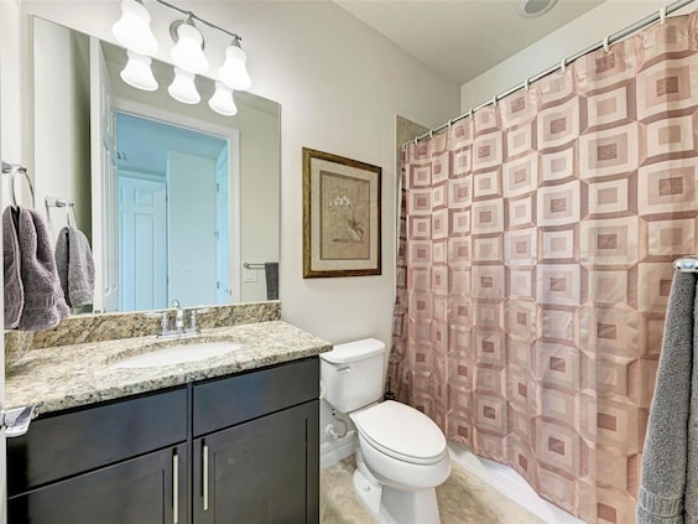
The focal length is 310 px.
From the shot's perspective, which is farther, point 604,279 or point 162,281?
point 162,281

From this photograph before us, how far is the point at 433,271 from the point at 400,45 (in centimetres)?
151

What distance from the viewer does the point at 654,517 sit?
0.56 metres

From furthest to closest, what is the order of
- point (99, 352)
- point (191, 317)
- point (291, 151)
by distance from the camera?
point (291, 151) → point (191, 317) → point (99, 352)

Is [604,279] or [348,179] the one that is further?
[348,179]

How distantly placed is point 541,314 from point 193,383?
1354 millimetres

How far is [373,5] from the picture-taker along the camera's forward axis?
1.72 m

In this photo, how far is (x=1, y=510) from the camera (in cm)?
62

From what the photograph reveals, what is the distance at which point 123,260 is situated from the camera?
4.19ft

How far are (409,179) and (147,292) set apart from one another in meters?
1.58

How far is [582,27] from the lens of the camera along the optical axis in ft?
5.51

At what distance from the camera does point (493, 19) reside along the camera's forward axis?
1.74 metres

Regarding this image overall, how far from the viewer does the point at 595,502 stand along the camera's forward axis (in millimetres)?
1136

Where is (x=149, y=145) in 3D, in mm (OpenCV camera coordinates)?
(-841, -492, 1336)

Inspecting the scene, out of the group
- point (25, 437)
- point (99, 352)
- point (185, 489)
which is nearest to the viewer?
point (25, 437)

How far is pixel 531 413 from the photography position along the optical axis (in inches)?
53.4

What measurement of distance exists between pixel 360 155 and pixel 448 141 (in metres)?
0.53

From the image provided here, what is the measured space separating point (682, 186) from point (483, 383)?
115cm

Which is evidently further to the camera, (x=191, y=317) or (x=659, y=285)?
(x=191, y=317)

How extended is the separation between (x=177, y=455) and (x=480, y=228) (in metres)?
1.55

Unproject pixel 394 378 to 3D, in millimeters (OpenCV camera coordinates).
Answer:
(310, 787, 2062)

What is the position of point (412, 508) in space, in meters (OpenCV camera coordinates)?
(0.27, 1.03, 1.28)

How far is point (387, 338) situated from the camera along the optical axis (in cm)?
205
